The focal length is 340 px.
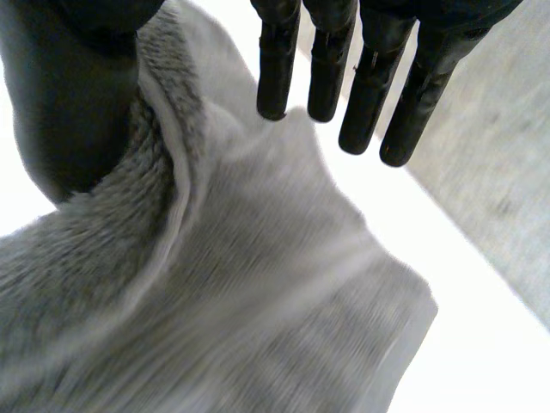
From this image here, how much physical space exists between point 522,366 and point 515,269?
159 millimetres

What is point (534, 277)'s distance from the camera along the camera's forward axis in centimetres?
48.9

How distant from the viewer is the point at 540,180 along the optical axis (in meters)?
0.48

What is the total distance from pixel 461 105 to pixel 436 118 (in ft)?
0.13

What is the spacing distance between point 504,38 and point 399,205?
29.2 centimetres

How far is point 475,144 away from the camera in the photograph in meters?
0.53

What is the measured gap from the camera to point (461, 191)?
545mm

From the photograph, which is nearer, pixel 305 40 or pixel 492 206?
pixel 492 206

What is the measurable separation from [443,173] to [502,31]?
0.22 m

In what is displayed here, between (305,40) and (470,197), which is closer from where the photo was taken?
(470,197)

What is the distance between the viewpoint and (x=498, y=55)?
0.50 metres

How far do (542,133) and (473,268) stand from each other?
0.21 meters

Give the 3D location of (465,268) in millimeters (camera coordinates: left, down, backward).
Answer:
(-272, 91, -473)

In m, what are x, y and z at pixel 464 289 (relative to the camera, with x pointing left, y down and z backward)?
(-0.248, 0.111, -0.433)

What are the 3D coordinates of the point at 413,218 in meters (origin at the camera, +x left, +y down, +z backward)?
(-0.205, 0.021, -0.490)

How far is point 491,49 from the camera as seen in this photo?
0.51 meters

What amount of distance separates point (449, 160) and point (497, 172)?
70mm

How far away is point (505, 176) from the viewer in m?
0.50

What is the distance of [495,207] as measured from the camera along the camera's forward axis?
0.52 metres

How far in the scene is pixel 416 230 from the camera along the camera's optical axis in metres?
0.47

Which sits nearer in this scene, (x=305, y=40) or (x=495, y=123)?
(x=495, y=123)
